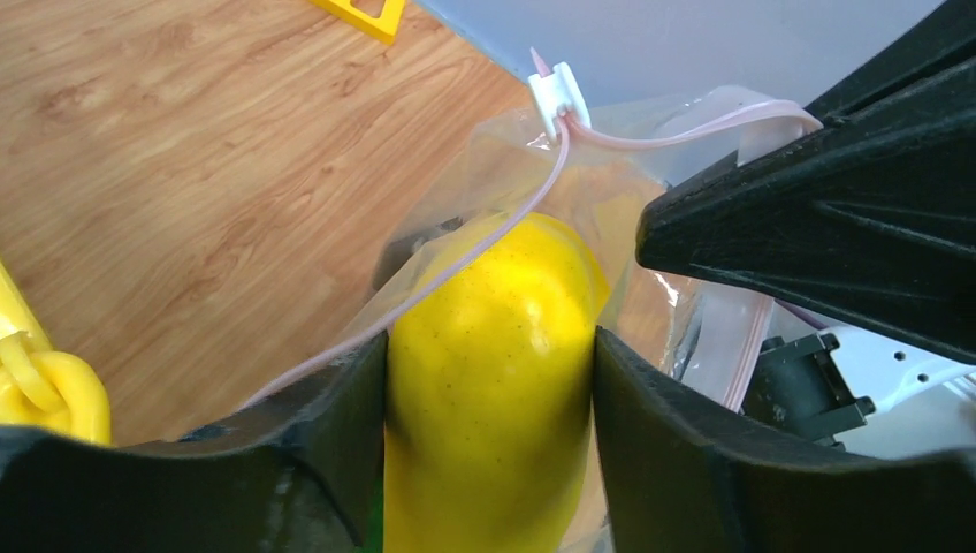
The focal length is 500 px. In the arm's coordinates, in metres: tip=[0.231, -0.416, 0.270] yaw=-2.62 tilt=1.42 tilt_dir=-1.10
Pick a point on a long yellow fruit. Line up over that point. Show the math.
Long yellow fruit: at (489, 365)
Where the gripper would land: (492, 339)
Gap right in the picture ≈ -0.007 m
Gap up in the picture ≈ -0.017 m
Picture right, in the arm's axes = (cos(yaw), sin(yaw)) = (cos(-2.62), sin(-2.62)) = (-0.867, -0.498)
Picture up, in the arm's axes = (-sin(yaw), cos(yaw)) = (0.498, -0.867)
Move = gap right · picture right + gap up · picture up = -0.007 · (-0.867, -0.498) + (-0.017) · (0.498, -0.867) = (-0.002, 0.018) m
New position = tip + move = (0.231, -0.416) + (-0.002, 0.018) = (0.229, -0.398) m
Distance to move = √((-0.002)² + 0.018²) = 0.018 m
Lined up already (within 0.02 m)? 0.018 < 0.02, so yes
